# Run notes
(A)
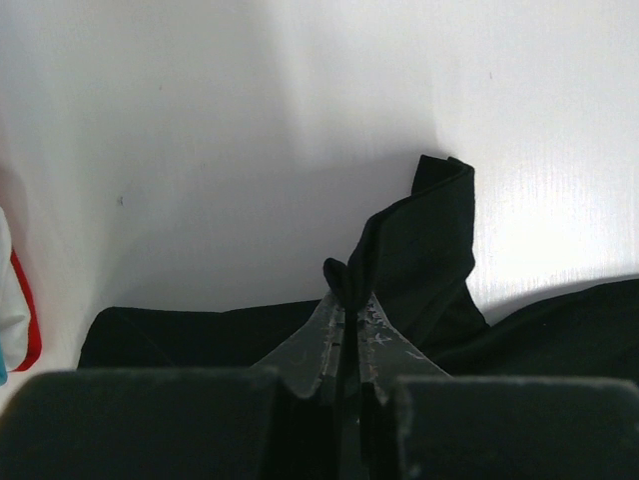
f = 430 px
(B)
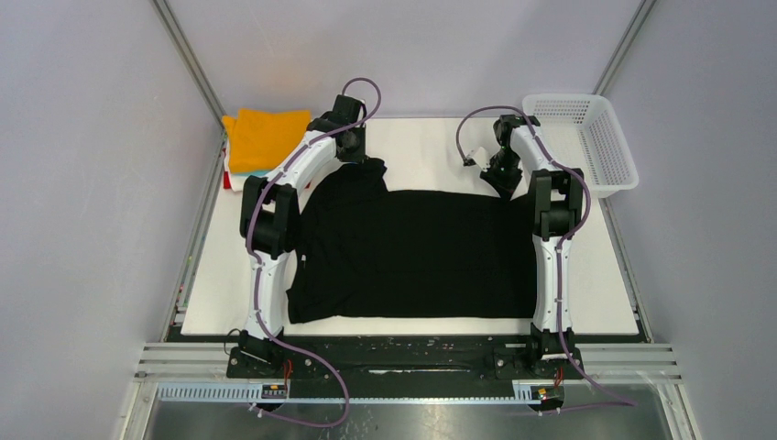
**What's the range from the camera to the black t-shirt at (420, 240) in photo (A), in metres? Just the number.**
0.209

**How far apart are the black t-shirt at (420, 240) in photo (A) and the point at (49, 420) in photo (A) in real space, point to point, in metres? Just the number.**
0.190

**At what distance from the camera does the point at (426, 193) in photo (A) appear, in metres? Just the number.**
0.203

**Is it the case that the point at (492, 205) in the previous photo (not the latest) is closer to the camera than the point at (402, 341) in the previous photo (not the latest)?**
No.

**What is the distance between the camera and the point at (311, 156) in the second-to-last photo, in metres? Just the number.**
0.218

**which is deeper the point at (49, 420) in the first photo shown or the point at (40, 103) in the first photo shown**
point at (40, 103) in the first photo shown

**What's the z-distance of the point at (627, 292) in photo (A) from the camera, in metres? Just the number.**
0.235

